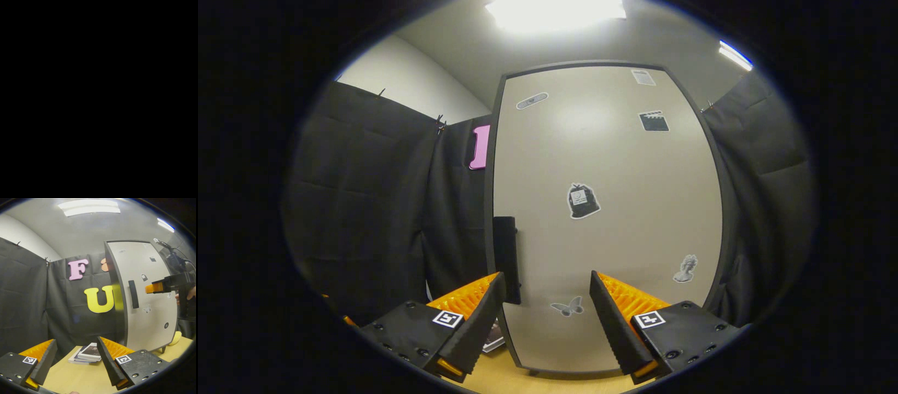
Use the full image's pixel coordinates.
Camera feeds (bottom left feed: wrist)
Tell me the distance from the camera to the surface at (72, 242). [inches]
about 77.6 in
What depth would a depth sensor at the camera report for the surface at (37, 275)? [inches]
about 34.4 in
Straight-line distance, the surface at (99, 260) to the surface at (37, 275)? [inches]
about 34.6 in
